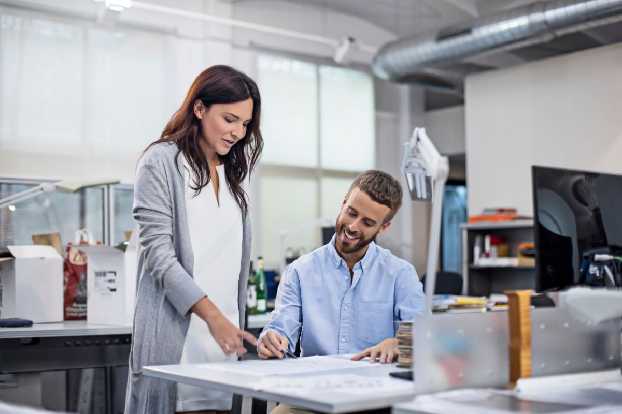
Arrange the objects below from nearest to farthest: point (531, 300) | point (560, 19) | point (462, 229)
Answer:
1. point (531, 300)
2. point (560, 19)
3. point (462, 229)

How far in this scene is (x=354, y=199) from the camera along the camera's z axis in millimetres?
2035

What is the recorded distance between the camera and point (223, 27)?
633 cm

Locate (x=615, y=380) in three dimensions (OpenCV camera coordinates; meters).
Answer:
(0.68, 0.39, 1.52)

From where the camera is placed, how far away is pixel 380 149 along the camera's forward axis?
7.59 meters

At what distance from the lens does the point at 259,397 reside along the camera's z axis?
1.23 meters

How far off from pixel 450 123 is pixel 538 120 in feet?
6.09

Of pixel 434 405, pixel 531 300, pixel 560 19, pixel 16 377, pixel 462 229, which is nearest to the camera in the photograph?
pixel 434 405

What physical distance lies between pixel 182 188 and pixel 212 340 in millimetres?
392

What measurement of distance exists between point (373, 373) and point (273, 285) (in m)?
4.38

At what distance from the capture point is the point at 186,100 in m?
1.76

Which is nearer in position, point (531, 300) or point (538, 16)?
point (531, 300)

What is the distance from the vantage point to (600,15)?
474 centimetres

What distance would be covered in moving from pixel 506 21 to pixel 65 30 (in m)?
3.51

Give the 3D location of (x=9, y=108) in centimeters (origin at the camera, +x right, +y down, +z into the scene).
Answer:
(-235, -76, 529)

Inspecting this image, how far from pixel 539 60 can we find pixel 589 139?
97 cm

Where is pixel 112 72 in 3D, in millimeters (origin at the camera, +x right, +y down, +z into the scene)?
(-1686, -1145, 5762)

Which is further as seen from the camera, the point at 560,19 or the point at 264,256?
the point at 264,256

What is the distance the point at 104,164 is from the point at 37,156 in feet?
1.79

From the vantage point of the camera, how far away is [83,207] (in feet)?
15.1

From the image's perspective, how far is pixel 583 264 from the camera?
1900mm

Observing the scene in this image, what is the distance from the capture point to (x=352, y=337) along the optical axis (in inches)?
75.4

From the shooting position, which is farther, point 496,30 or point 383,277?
point 496,30
